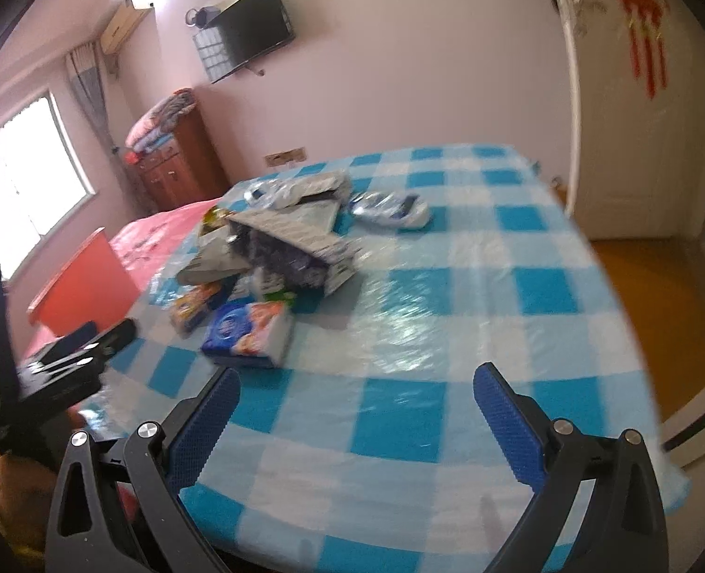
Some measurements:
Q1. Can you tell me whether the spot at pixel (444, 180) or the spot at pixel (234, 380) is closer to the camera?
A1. The spot at pixel (234, 380), it seems.

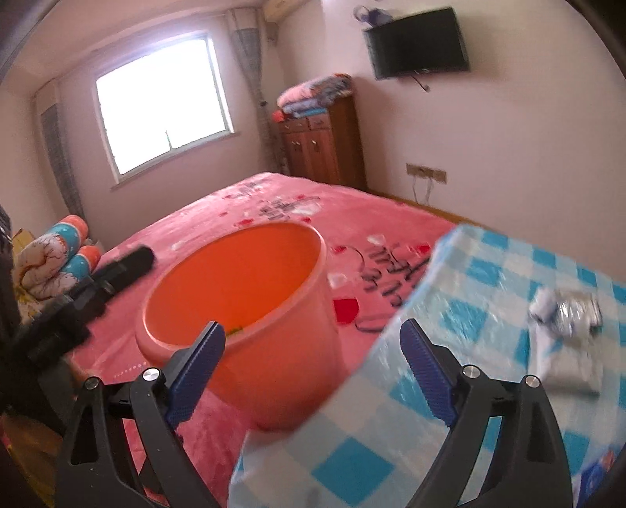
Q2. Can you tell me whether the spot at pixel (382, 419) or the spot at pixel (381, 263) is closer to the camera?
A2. The spot at pixel (382, 419), it seems.

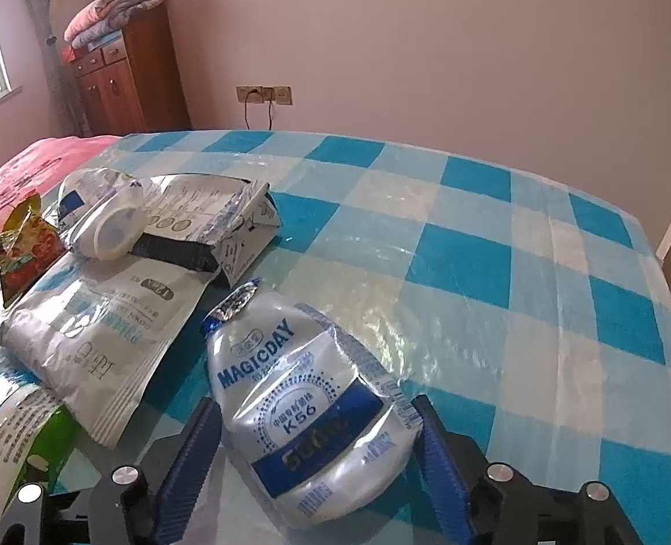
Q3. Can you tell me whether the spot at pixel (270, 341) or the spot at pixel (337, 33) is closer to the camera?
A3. The spot at pixel (270, 341), it seems.

